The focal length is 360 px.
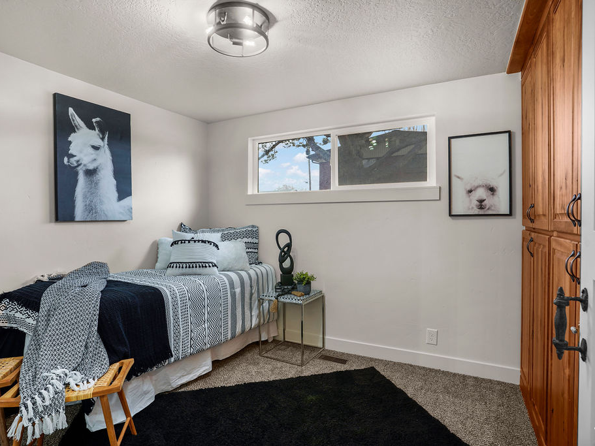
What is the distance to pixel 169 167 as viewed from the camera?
3.56 metres

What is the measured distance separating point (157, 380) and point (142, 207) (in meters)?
1.58

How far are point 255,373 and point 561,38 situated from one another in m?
2.67

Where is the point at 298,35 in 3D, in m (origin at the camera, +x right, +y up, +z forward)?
(0.01, 1.11, 2.11)

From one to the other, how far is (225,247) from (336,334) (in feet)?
4.26

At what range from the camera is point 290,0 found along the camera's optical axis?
1.77 meters

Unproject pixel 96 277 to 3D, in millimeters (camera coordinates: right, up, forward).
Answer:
(-1406, -380, 2459)

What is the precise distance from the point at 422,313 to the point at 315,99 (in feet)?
6.83

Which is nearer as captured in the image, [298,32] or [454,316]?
[298,32]

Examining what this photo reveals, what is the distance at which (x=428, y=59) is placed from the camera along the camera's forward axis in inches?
97.3

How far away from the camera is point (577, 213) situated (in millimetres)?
1188

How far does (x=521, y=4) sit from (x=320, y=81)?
1.38 metres

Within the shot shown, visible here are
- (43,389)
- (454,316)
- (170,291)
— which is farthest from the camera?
(454,316)

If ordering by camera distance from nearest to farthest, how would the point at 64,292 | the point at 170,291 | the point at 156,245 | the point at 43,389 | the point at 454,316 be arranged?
the point at 43,389, the point at 64,292, the point at 170,291, the point at 454,316, the point at 156,245

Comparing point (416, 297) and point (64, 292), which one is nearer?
point (64, 292)

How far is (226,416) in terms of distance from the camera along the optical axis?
2.15 m

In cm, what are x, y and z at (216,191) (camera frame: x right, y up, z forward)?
(-91, 35, 398)

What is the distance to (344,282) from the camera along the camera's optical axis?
326 cm

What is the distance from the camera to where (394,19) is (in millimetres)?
1972

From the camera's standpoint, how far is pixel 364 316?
3.19 metres

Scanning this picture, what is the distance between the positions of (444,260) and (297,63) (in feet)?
6.16

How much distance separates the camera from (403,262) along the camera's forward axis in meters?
3.03

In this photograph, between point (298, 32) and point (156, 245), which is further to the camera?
point (156, 245)
